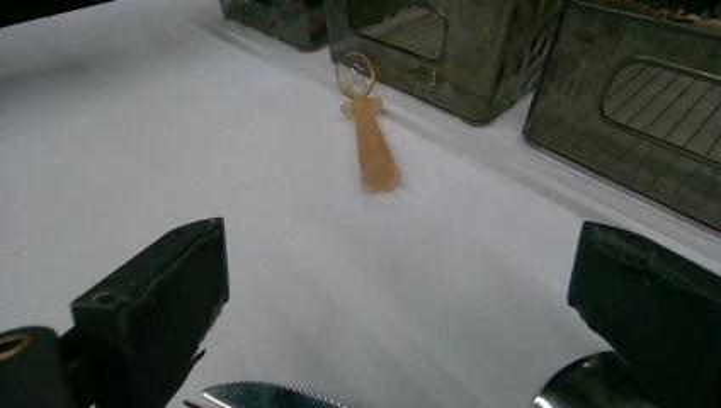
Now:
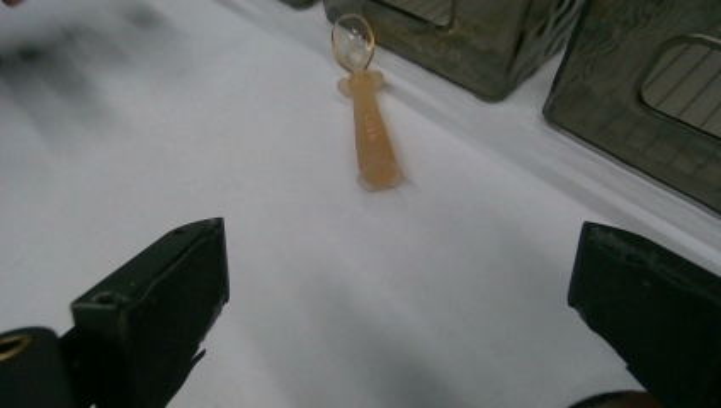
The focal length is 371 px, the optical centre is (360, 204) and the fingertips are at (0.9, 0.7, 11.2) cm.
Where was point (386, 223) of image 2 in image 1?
[386, 218]
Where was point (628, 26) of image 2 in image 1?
[588, 55]
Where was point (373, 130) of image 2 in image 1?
[374, 139]
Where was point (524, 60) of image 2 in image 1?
[504, 92]
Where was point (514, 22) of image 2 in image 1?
[495, 56]
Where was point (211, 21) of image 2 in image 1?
[225, 58]
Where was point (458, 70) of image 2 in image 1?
[448, 99]
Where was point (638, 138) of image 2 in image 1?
[606, 151]
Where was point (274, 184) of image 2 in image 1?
[280, 186]
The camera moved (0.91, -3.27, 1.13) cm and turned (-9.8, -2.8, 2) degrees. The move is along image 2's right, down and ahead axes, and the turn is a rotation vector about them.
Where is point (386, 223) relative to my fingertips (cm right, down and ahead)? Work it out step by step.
Match in image 1: (386, 218)
Lens distortion: small
Corrected for the turn = (386, 218) rotated by (9.8, 2.8, -2) degrees = (404, 153)
Parallax in y = 153 - 223 = -70 px
Pixels from centre = 153 - 204 = -51 px
Depth = (focal length * move down - pixels from centre * move ahead) / parallax = (371 * (-3.27) - (-51) * 1.13) / (-70) = (-1213.17 - (-57.63)) / (-70) = -1155.54 / (-70) = 16.5 cm
Right of the camera = (x - centre x) * depth / focal length = (386 - 360) * 16.5 / 371 = 1.2 cm
Down from the camera = (y - centre y) * depth / focal length = (223 - 204) * 16.5 / 371 = 0.8 cm
From the fingertips = (right, down, depth) - fingertips = (1.2, 0.8, 16.5) - (0.9, 0.7, 11.2) = (0.3, 0.1, 5.3) cm
Would the fingertips close on that exact spot? no
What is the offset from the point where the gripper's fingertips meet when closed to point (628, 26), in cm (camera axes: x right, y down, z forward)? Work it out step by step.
Match in image 1: (588, 55)
Lens distortion: small
Corrected for the turn = (588, 55) rotated by (9.8, 2.8, -2) degrees = (630, -41)
Parallax in y = -41 - 26 = -67 px
Pixels from centre = -41 - 204 = -245 px
Depth = (focal length * move down - pixels from centre * move ahead) / parallax = (371 * (-3.27) - (-245) * 1.13) / (-67) = (-1213.17 - (-276.85)) / (-67) = -936.32 / (-67) = 14.0 cm
Right of the camera ≈ 10.3 cm
Down from the camera ≈ -6.7 cm
From the fingertips = (right, down, depth) - fingertips = (10.3, -6.7, 14.0) - (0.9, 0.7, 11.2) = (9.4, -7.4, 2.8) cm
Would the fingertips close on that exact spot? no
